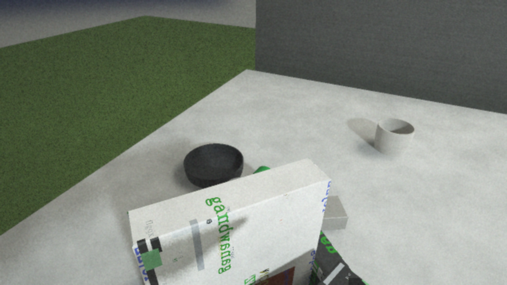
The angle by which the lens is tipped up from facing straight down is 56 deg.
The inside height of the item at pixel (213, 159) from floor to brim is 1.5 cm.
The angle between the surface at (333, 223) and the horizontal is 90 deg.
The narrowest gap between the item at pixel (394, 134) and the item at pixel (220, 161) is 22.6 cm.
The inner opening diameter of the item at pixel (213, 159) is 8.5 cm.
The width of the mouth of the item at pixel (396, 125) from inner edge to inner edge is 5.3 cm.
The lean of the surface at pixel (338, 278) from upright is 90 deg.
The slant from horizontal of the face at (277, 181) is 0 deg.
